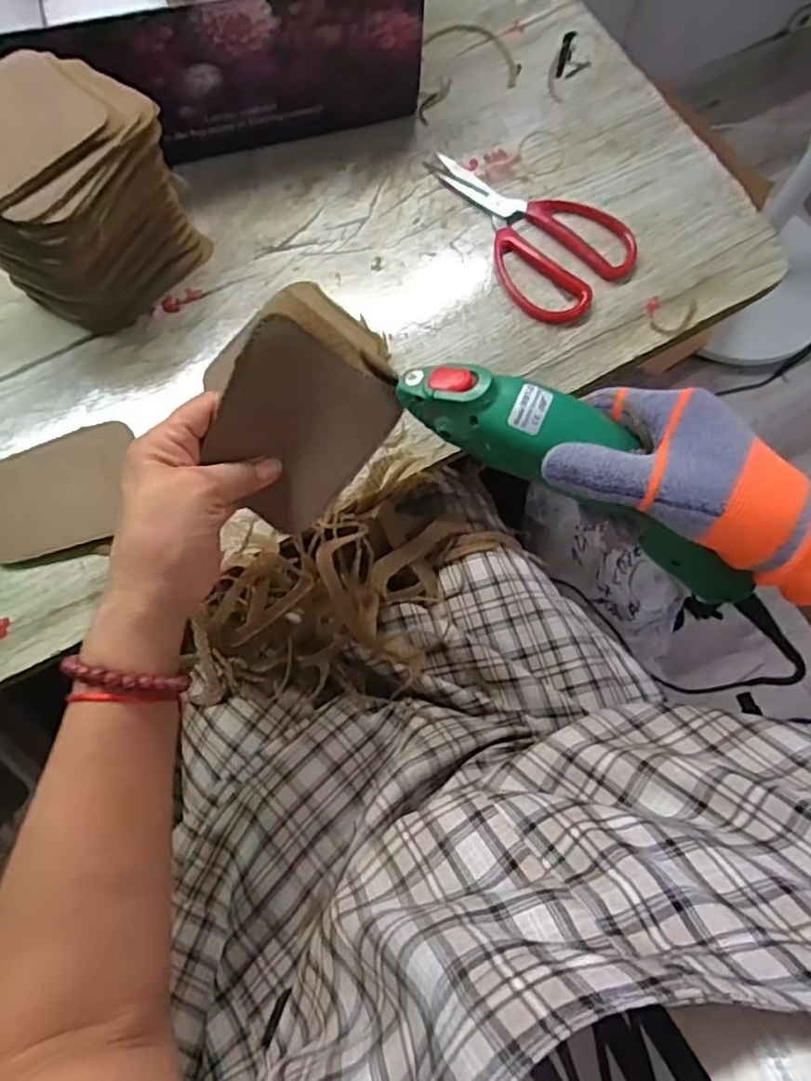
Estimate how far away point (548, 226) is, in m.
0.530
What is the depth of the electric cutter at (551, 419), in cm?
33.3
